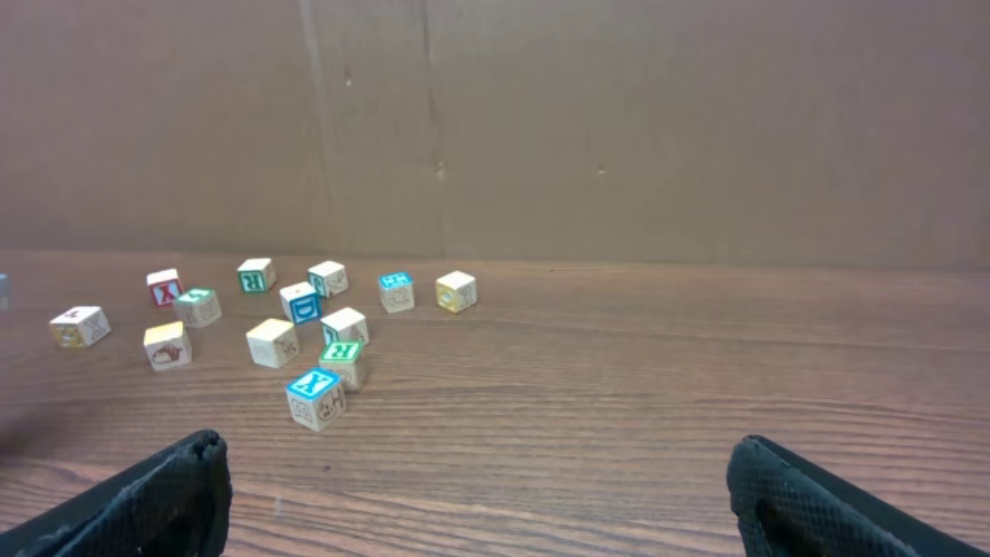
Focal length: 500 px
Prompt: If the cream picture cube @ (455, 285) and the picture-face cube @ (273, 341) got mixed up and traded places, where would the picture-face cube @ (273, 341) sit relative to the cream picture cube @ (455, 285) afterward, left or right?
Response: right

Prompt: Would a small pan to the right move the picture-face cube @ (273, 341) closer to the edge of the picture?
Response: yes

